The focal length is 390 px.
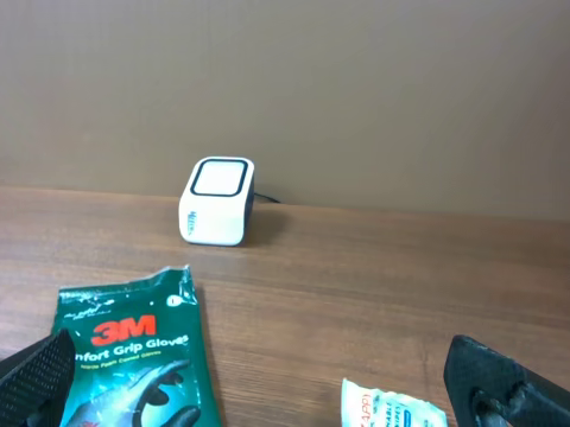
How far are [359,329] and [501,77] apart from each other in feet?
1.271

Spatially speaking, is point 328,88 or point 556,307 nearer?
point 556,307

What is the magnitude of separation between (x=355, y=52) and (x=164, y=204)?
0.378 metres

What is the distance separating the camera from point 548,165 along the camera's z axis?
56.0 cm

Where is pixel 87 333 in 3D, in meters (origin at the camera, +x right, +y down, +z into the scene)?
(-0.177, 0.108, 0.333)

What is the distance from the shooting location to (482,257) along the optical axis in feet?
1.627

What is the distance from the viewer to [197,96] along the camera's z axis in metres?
0.590

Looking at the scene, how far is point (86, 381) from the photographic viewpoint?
0.287 m

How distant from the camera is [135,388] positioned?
0.281 meters

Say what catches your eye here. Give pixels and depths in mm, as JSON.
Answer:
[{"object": "teal packet", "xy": [135, 351], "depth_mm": 317}, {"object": "scanner", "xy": [219, 201], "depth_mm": 500}]

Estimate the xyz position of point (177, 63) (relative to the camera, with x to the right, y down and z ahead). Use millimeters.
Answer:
(-163, -227, 571)

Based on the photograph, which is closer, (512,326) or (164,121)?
(512,326)

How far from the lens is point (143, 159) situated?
650mm

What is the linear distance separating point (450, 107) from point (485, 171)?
110 mm

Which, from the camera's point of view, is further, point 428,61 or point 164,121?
point 164,121

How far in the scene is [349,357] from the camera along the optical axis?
13.45 inches

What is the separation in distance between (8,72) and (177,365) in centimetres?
61.0

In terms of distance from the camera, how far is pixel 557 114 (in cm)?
53.0
